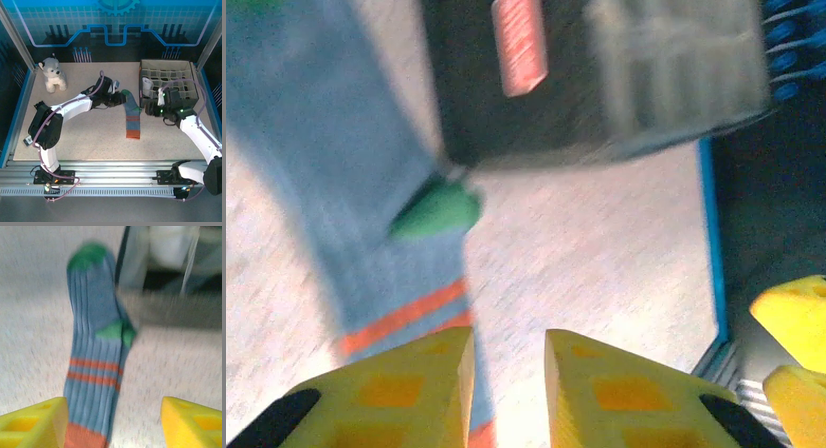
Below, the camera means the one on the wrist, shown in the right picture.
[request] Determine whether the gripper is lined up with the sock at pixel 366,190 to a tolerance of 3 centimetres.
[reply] no
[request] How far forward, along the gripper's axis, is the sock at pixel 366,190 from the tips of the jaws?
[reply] Something like 11.4 centimetres.
